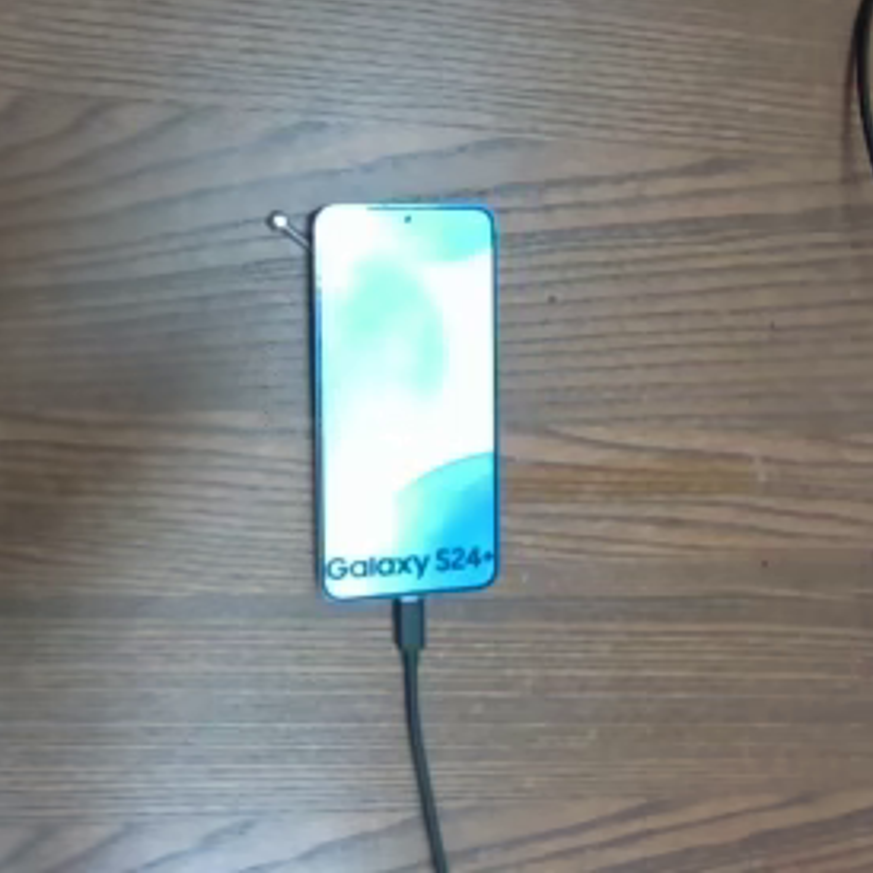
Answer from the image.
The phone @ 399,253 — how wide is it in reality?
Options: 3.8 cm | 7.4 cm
7.4 cm
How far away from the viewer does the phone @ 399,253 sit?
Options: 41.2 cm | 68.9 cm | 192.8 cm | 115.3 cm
41.2 cm
